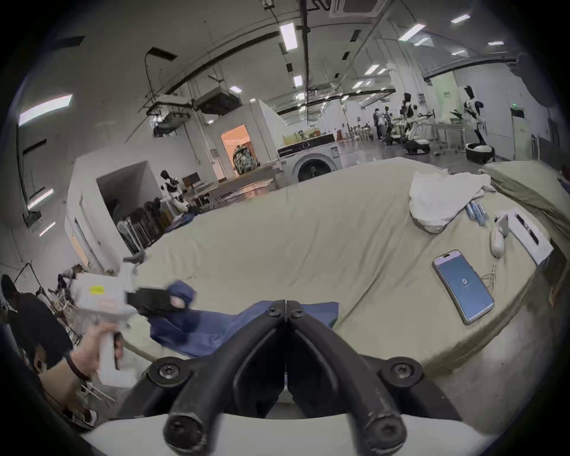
In terms of distance to the camera, between the spot at [412, 125] and the spot at [259, 258] the larger belongs to the spot at [412, 125].
Looking through the camera, the spot at [334, 300] is about 28.0 cm away.
Straight-line distance, the spot at [255, 139] to the spot at [180, 99]: 325.1 cm.
The real-world distance between the spot at [275, 260] and the spot at [391, 329] is approximately 32.6 cm.
The camera is separated from the spot at [255, 139] by 589.4 cm.
distance from the spot at [412, 125] to the spot at [259, 258] is roughly 463.2 cm
By my estimate, the spot at [275, 260] is 45.1 cm from the camera.
